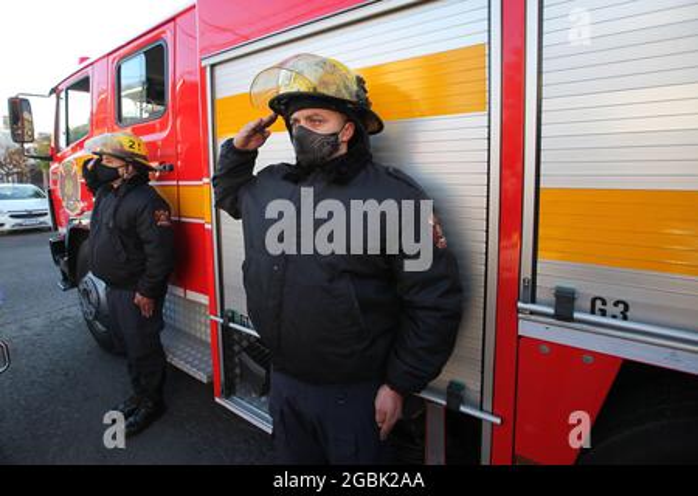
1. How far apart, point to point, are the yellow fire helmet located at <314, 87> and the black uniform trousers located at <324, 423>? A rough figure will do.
That's roughly 3 ft.
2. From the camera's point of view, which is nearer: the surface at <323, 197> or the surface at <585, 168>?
The surface at <585, 168> sits closer.
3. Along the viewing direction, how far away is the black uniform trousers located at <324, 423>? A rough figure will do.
Around 5 ft.
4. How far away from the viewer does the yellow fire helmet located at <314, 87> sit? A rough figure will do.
The yellow fire helmet located at <314, 87> sits about 5 ft away.
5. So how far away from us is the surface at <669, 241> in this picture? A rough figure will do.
Roughly 4 ft from the viewpoint.
